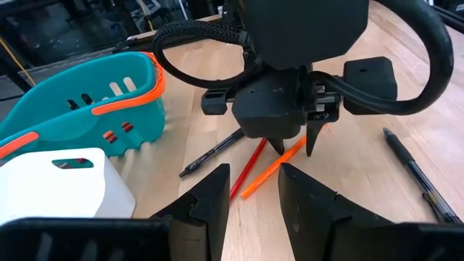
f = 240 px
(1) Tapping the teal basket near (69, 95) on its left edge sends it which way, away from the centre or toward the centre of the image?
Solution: Toward the centre
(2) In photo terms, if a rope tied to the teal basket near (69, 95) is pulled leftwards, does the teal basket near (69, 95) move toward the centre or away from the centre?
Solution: Away from the centre
